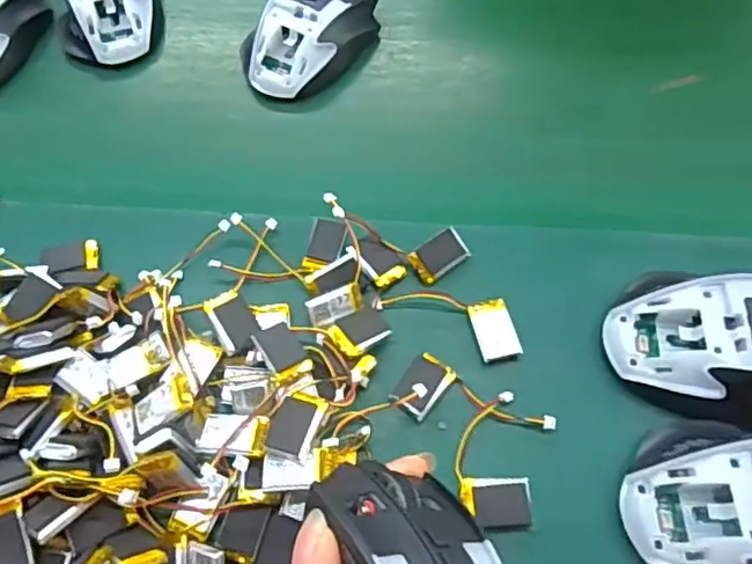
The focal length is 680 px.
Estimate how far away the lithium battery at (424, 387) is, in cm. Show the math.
Opposite edges: (440, 361), (402, 409)
Actual size ≈ 3.2 cm
Size in pixels = sqrt((440 - 402)^2 + (409 - 361)^2) = 61 px
Depth = focal length * actual size / size in pixels = 680 * 3.2 / 61 = 35.7 cm
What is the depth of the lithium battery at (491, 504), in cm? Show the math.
Opposite edges: (459, 497), (531, 497)
Actual size ≈ 3.3 cm
Size in pixels = 531 - 459 = 72 px
Depth = focal length * actual size / size in pixels = 680 * 3.3 / 72 = 31.2 cm
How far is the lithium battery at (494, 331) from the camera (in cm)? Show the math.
Opposite edges: (484, 301), (505, 360)
Actual size ≈ 3.3 cm
Size in pixels = sqrt((505 - 484)^2 + (360 - 301)^2) = 63 px
Depth = focal length * actual size / size in pixels = 680 * 3.3 / 63 = 35.6 cm
